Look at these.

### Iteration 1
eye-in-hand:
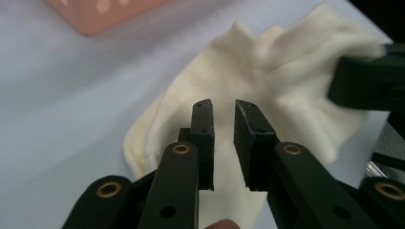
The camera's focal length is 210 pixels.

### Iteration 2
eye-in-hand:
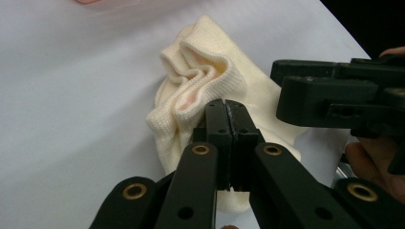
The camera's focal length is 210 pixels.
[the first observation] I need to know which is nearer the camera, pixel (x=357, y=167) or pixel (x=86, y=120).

Pixel (x=86, y=120), it seems.

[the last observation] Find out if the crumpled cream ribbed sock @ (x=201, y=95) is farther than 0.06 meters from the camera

Yep

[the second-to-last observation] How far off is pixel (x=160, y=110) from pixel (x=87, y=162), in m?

Best guess: 0.044 meters.

